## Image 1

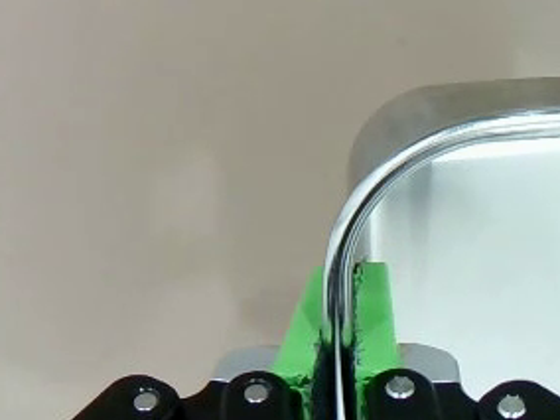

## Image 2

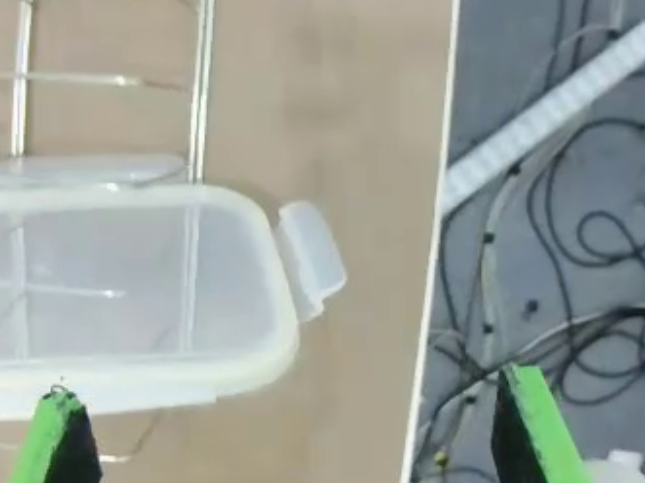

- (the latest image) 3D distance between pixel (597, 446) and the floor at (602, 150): 62.0 cm.
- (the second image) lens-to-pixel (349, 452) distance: 37.7 cm.
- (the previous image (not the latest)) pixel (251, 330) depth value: 36.5 cm.
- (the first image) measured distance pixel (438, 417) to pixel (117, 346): 29.5 cm.
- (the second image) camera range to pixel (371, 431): 37.5 cm.
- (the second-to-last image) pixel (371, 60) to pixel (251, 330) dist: 15.1 cm.
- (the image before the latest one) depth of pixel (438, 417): 10.0 cm.
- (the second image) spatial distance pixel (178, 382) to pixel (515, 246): 117.4 cm.
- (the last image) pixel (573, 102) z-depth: 124.5 cm.
